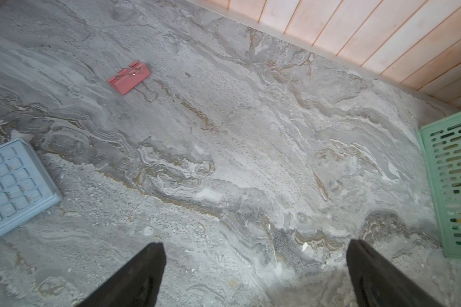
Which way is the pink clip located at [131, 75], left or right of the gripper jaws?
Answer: Left.
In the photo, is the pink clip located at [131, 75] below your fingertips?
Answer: No.
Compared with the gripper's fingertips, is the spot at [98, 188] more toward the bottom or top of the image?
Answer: Top.
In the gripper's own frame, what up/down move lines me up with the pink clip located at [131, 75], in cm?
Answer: 4.0 centimeters up.
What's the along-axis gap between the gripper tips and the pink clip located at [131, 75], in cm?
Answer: About 20.7 centimeters.
